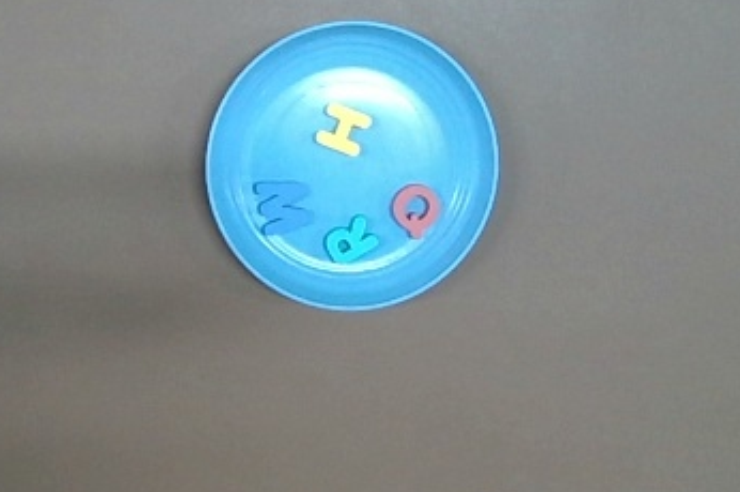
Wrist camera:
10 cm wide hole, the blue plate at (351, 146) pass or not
no

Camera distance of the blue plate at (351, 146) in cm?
about 57 cm

